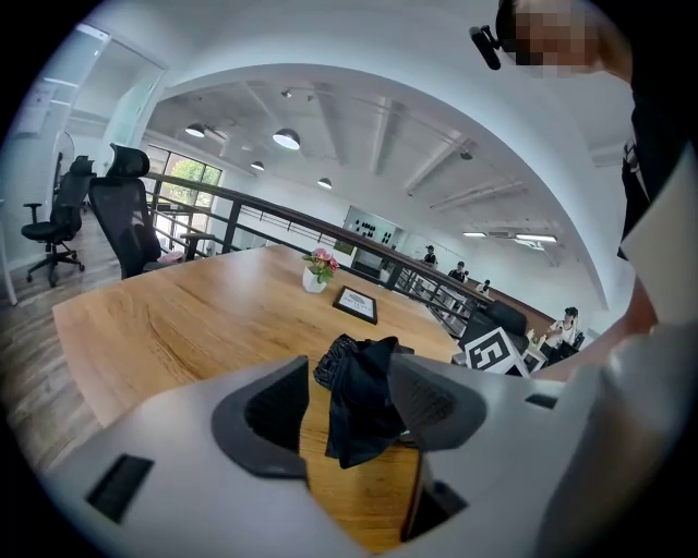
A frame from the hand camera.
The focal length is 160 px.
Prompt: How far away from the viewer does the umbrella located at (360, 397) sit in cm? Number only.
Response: 16.1

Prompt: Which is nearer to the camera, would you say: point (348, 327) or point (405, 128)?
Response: point (348, 327)

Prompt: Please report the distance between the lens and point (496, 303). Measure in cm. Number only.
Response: 100.2

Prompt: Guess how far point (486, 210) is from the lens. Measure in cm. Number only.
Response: 381.8

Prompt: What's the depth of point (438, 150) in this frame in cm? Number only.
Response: 284.2

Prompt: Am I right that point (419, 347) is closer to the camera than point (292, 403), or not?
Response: no

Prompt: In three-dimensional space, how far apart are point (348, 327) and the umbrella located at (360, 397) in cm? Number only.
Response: 27.1

